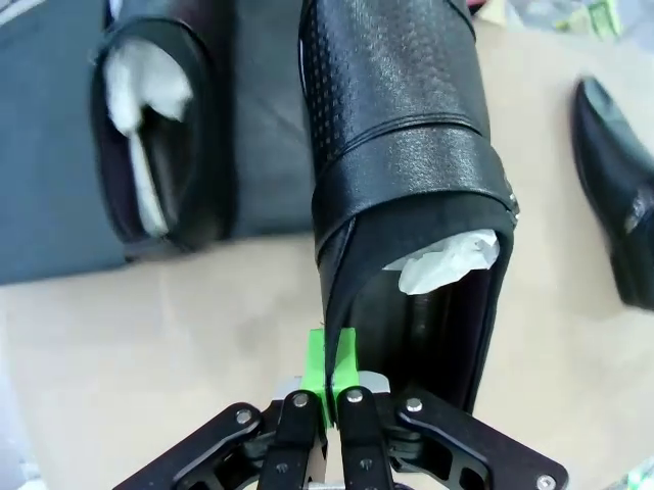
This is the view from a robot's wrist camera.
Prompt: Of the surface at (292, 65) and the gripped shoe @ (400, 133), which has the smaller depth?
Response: the gripped shoe @ (400, 133)

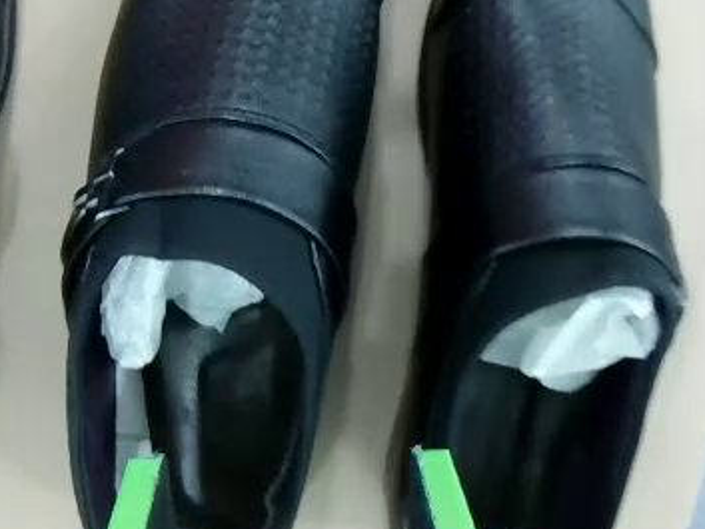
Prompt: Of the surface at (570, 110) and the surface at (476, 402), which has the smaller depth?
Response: the surface at (570, 110)

